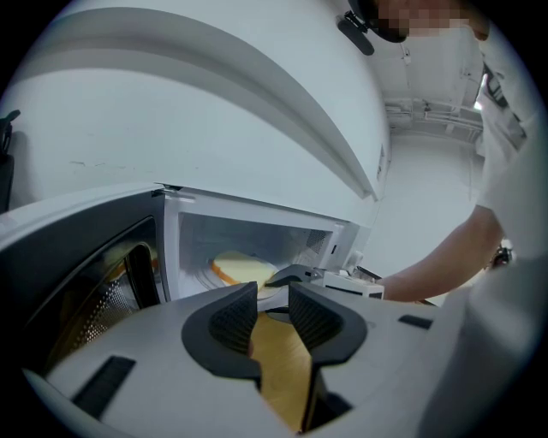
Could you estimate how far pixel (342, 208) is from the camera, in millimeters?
About 1375 millimeters
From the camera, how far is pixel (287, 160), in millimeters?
About 696 millimeters
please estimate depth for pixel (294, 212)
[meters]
About 0.206 meters
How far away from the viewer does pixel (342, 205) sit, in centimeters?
About 135.2 centimeters
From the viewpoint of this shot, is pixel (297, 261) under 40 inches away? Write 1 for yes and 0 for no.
1
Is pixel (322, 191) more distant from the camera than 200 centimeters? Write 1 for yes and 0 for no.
0
